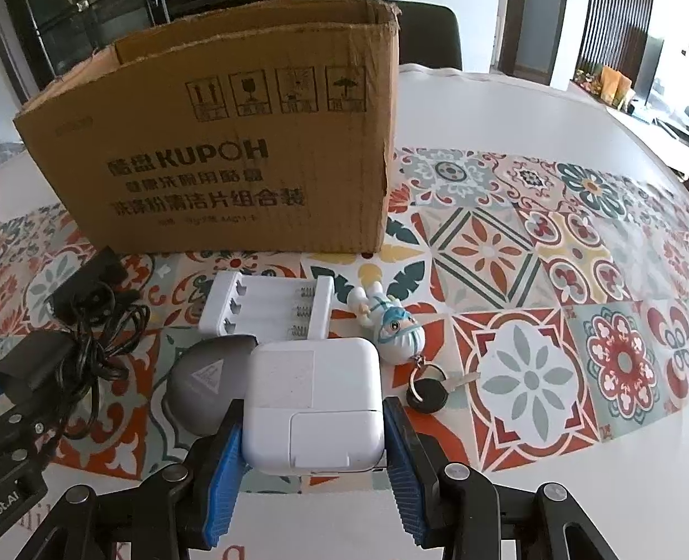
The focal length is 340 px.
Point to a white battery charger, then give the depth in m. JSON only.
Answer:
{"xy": [268, 303], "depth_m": 0.205}

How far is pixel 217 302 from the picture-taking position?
0.20 meters

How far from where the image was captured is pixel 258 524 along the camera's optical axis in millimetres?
134

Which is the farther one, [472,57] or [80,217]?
[472,57]

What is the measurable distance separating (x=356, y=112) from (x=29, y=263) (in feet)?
1.17

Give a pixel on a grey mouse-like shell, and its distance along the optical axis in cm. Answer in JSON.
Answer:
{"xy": [203, 387], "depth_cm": 15.1}

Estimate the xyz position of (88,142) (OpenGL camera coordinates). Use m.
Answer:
(-0.157, 0.094, -0.159)

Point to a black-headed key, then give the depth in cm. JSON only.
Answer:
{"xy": [430, 398], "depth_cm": 16.9}

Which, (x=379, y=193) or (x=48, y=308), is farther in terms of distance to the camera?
(x=48, y=308)

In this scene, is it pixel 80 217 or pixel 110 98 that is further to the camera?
pixel 80 217

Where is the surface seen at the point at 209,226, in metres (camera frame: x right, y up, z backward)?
(-0.091, 0.039, -0.220)

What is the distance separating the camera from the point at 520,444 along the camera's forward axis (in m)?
0.16

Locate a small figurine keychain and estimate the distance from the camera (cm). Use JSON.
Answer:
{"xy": [391, 325], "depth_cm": 17.6}

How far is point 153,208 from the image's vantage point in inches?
8.11

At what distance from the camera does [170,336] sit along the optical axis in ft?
0.65

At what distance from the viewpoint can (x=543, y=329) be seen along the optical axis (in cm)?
20.1

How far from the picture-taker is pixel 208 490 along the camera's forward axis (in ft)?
0.20

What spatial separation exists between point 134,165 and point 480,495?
0.23 metres

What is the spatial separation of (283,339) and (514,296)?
0.514 ft

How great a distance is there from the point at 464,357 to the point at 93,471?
0.24 meters

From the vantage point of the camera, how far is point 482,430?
16.3 cm
